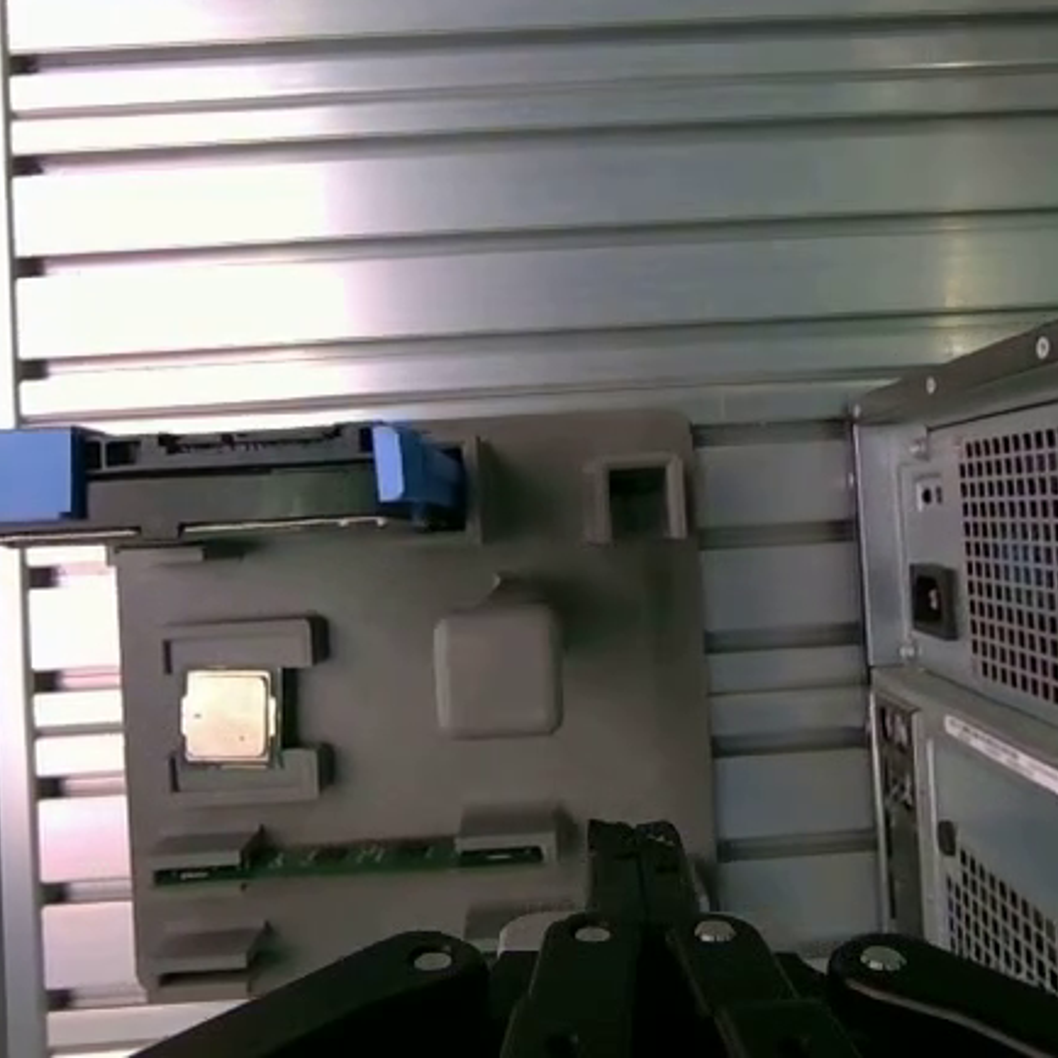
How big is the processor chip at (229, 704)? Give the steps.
Real size ≈ 3.4 cm
Edges: (229, 669), (229, 764)
Size in the image = 764 - 669 = 95 px
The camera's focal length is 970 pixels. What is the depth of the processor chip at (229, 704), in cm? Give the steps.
Distance from the camera = focal length × real size / size in the image = 970 × 3.4 / 95 = 34.7 cm
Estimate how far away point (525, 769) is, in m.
0.358
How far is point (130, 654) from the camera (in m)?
0.356
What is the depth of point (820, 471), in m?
0.371
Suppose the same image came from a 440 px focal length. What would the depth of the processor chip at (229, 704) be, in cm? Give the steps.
Distance from the camera = focal length × real size / size in the image = 440 × 3.4 / 95 = 15.7 cm
